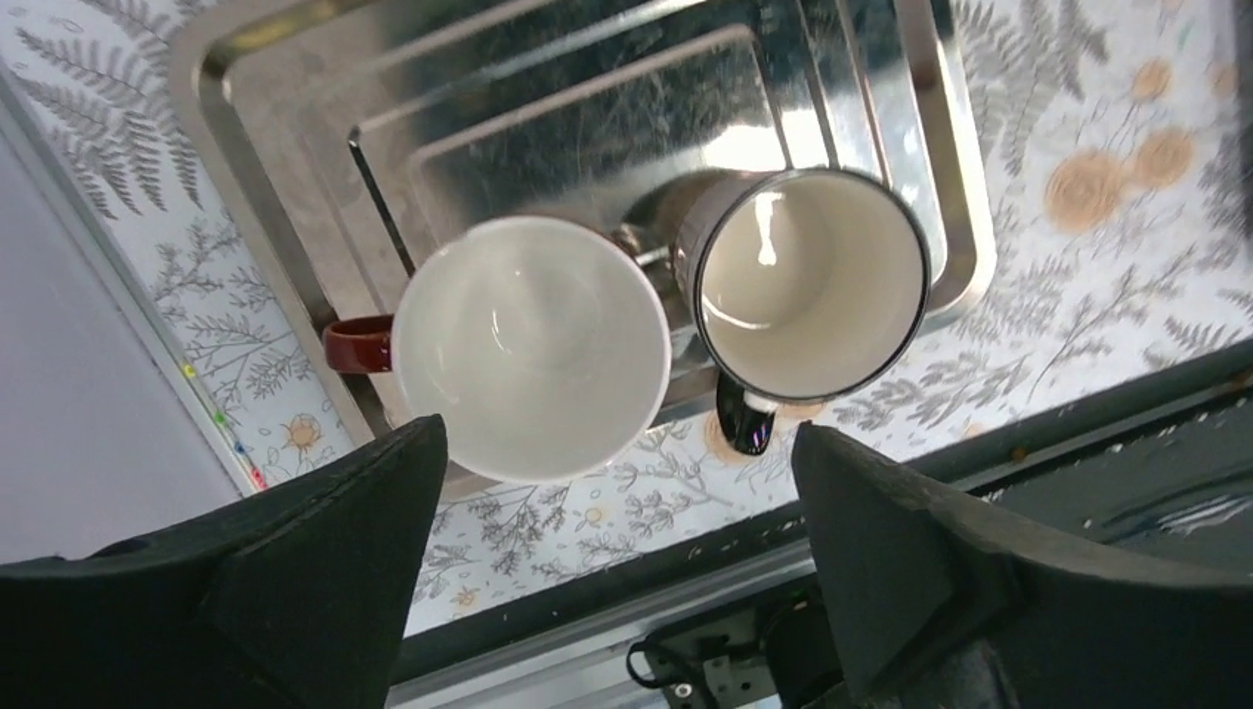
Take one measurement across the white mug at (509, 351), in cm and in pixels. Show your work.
Real size: about 10.9 cm
Edge pixels: (439, 250), (591, 470)
Apparent size = sqrt((591 - 439)^2 + (470 - 250)^2) = 267 px
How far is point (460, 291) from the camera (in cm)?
28.1
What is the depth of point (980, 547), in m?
0.076
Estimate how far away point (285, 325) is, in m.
0.330
